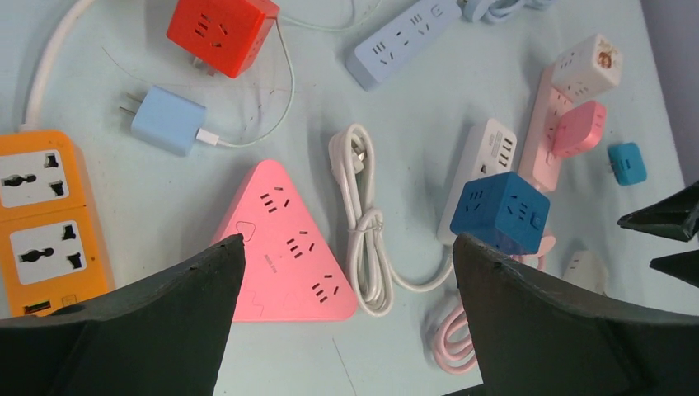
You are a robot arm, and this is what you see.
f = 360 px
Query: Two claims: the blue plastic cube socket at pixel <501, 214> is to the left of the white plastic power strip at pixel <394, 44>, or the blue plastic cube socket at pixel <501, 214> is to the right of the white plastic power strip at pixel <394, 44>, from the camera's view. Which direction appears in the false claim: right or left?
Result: left
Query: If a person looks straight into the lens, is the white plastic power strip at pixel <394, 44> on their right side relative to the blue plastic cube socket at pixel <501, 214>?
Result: yes
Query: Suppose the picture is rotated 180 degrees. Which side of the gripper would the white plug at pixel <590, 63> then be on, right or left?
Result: left
